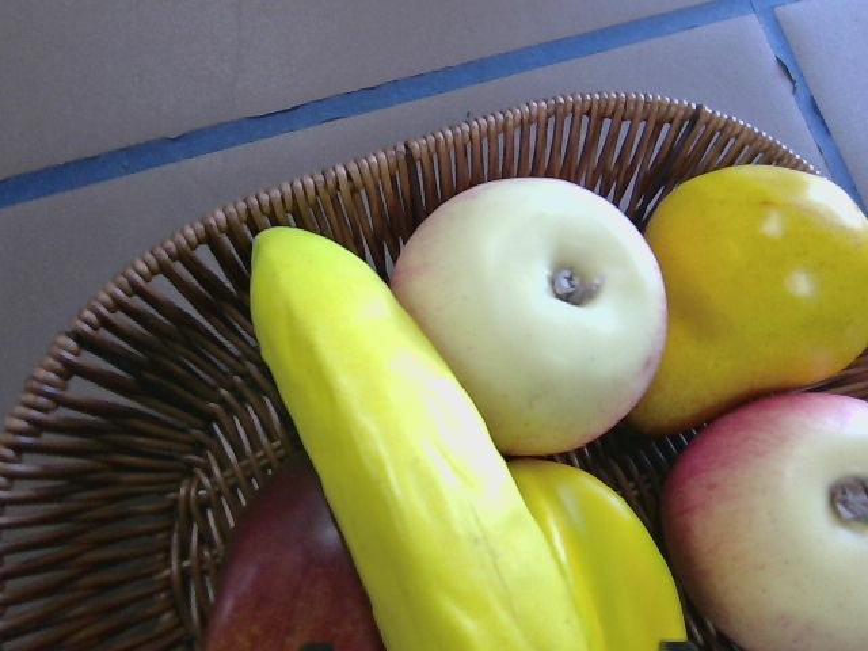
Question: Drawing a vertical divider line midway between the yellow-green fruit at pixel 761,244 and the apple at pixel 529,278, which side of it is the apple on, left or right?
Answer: Left

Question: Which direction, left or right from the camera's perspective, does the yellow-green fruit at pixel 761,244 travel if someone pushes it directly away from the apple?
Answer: Right

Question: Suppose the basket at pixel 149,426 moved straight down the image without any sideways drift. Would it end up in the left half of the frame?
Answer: Yes

